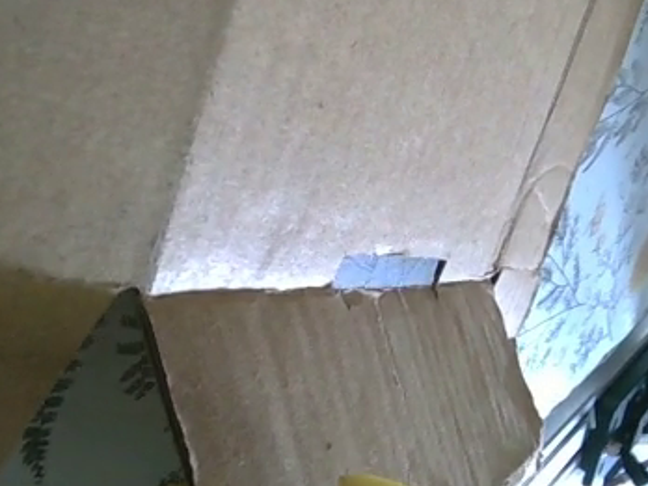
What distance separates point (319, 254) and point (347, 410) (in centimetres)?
3.5

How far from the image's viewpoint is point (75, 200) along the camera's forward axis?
4.17 inches

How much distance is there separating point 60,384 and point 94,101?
1.83 inches

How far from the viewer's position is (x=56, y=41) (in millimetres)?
95

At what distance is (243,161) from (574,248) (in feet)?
0.651

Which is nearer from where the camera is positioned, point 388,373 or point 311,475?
point 311,475

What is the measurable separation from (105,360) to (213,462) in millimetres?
27

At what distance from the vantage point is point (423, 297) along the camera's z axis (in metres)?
0.198

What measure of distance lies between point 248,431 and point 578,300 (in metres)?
0.237

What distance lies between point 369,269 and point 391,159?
0.091 feet

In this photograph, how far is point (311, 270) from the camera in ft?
0.525

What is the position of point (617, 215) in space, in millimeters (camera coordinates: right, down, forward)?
(127, -12, 325)

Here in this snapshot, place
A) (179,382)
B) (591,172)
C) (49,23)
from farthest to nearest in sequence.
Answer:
(591,172)
(179,382)
(49,23)

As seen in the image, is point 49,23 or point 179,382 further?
point 179,382

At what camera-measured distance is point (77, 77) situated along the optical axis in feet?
0.326

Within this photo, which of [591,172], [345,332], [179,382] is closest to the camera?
[179,382]

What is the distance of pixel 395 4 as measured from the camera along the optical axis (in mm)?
151

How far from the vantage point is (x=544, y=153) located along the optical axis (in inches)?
9.40

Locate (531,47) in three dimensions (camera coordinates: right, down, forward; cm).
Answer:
(5.7, -5.4, 20.5)

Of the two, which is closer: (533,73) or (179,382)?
(179,382)

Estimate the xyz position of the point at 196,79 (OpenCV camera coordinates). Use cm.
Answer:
(-2.1, -2.6, 11.6)

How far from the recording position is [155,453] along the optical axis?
13.5 centimetres

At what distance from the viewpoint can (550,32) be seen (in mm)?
211
